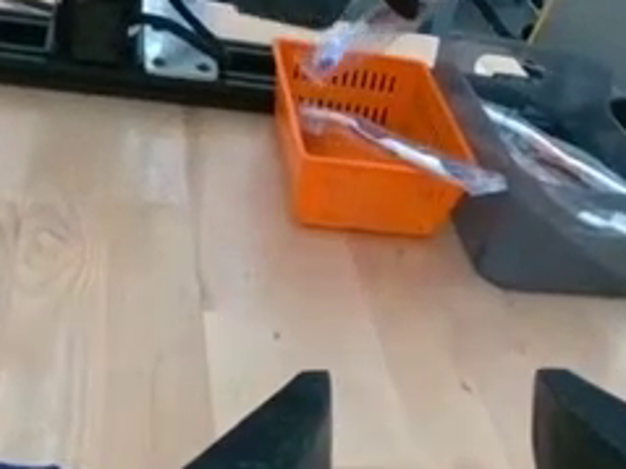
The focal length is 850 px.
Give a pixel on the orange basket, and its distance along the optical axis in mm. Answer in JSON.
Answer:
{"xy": [357, 137], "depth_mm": 543}

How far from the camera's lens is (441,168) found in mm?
477

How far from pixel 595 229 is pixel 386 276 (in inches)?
5.01

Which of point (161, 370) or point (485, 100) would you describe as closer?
point (161, 370)

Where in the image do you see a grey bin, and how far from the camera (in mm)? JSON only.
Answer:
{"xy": [569, 200], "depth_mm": 490}

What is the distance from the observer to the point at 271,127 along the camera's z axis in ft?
1.977

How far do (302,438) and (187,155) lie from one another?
0.480 m

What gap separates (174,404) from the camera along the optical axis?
15.14 inches

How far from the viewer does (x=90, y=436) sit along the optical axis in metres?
0.360

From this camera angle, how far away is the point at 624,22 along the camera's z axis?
12.023 feet

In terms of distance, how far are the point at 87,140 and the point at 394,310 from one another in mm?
223

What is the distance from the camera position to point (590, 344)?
1.593 feet

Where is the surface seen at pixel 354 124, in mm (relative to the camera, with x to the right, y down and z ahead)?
(28, -70, 543)

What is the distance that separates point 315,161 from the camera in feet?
1.568

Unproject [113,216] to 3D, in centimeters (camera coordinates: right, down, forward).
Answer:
(-11.2, -1.0, 48.5)

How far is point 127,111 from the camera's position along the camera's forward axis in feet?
1.887

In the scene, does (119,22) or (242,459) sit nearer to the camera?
(242,459)

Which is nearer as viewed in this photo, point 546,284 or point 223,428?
point 223,428

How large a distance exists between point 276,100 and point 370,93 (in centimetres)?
6.9
